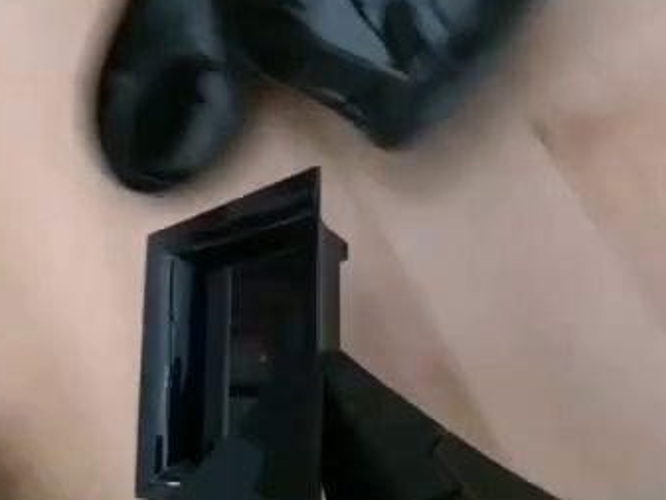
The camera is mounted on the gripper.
Q: Where along the depth axis is the square plate at (230, 338), counting from the camera in centimeters? Digits only.
A: 12.8
Q: Where along the depth axis is the spot at (287, 188), counting from the camera in centimeters? Digits only.
A: 12.1
Q: Where along the depth axis is the spot at (52, 423), counting from the camera in centimeters? Digits only.
A: 18.2
